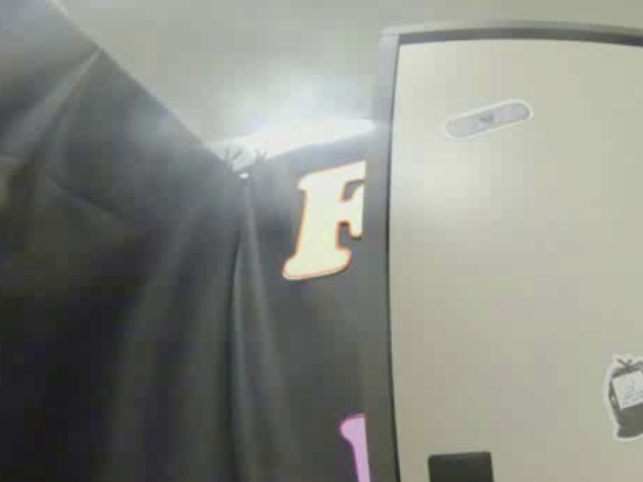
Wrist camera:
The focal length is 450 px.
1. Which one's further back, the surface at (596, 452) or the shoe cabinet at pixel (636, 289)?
The shoe cabinet at pixel (636, 289)
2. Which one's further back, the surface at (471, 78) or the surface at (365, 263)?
The surface at (471, 78)
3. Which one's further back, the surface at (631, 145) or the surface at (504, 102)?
The surface at (504, 102)
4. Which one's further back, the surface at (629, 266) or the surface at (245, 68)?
The surface at (245, 68)
